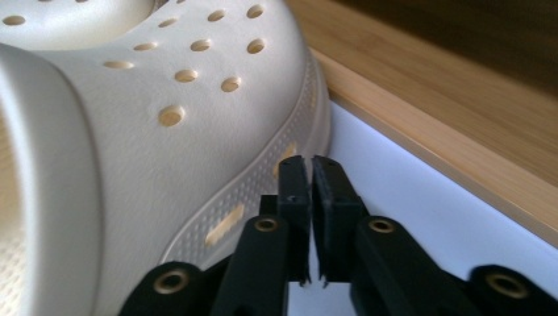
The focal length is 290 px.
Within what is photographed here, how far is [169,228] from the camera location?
0.073 metres

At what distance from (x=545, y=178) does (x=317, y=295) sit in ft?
0.379

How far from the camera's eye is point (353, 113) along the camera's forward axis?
16.8 cm

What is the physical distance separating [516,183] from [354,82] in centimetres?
9.4

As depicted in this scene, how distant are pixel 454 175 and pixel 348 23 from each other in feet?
0.436

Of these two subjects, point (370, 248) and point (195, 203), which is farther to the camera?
point (195, 203)

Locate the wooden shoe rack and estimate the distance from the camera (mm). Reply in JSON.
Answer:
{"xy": [433, 117], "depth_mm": 154}

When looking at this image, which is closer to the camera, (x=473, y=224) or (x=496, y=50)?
(x=473, y=224)

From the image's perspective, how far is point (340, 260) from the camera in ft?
0.246

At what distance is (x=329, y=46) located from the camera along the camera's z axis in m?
0.196

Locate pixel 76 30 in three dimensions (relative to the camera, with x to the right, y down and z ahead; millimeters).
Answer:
(-108, -68, 151)

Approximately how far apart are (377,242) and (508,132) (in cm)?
12.9

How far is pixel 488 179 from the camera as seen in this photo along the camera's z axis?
0.422ft

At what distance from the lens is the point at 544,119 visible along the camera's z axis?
144mm

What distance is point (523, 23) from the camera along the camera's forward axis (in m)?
0.183

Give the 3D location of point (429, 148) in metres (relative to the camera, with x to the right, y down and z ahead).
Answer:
(0.075, -0.005, 0.141)

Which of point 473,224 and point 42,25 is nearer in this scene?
point 473,224

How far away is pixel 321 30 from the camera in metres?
0.207
